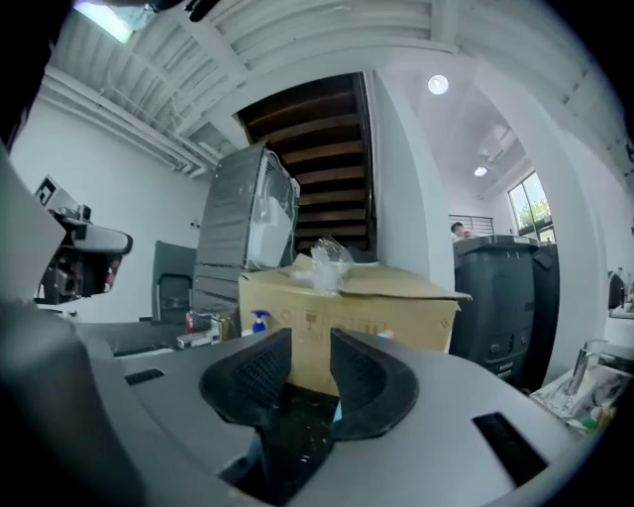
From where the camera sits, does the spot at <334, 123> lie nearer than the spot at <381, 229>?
Yes
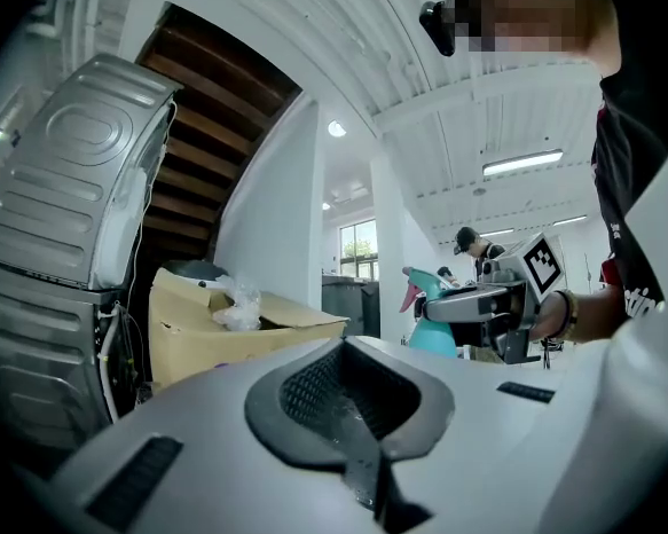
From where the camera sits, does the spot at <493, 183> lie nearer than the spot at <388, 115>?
No
